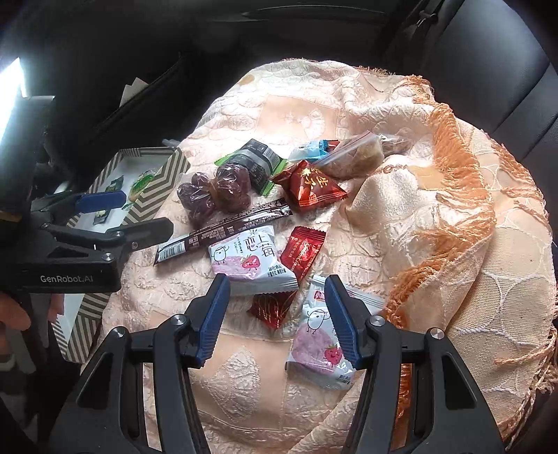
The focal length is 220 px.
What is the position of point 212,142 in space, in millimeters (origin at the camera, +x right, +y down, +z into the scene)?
(-99, -133, 303)

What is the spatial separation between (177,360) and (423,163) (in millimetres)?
235

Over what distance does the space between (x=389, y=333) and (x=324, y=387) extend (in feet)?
0.343

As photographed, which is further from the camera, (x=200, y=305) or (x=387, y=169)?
(x=387, y=169)

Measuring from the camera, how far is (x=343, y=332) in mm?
82

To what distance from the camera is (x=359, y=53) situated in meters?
0.419

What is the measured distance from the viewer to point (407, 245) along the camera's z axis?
11.7 centimetres

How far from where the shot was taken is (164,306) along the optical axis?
0.555 ft

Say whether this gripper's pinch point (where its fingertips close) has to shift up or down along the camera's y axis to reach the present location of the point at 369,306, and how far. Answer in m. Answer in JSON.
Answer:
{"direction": "down", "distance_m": 0.025}

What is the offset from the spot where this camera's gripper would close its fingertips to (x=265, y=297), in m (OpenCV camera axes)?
(-0.010, 0.017, 0.031)

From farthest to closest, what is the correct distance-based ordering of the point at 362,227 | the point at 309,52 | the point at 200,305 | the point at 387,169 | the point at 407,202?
the point at 309,52, the point at 362,227, the point at 387,169, the point at 407,202, the point at 200,305

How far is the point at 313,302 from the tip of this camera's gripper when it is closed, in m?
0.041

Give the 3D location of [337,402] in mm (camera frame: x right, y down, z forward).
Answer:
(48, 139, 124)

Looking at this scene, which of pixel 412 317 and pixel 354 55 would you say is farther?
pixel 354 55

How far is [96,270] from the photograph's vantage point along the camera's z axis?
7.9cm

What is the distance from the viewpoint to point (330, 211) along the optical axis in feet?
0.600

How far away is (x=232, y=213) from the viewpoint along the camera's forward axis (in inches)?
8.10

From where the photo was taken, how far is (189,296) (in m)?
0.173

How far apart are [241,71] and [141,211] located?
60.3 cm

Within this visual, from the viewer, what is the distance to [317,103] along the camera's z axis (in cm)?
34.3

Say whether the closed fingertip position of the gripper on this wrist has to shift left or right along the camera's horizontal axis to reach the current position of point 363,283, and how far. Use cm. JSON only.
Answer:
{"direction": "right", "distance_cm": 7.2}

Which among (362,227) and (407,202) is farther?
(362,227)

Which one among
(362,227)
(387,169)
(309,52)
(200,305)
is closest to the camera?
(200,305)

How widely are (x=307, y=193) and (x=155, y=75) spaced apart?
536mm

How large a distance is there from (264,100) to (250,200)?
0.235m

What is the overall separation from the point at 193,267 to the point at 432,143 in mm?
281

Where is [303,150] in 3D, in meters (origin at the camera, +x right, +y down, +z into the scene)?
(0.031, -0.089, 0.233)
